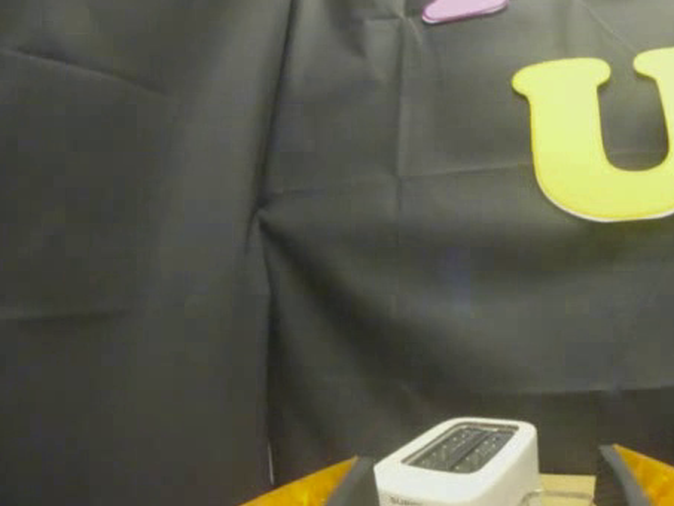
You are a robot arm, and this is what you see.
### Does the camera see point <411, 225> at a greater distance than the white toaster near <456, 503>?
Yep

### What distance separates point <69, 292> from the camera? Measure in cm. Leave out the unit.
61.4

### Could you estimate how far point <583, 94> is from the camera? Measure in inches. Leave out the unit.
26.9

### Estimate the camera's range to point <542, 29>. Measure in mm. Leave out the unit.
755

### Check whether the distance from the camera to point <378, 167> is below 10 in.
Nope

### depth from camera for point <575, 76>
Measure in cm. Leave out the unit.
69.8

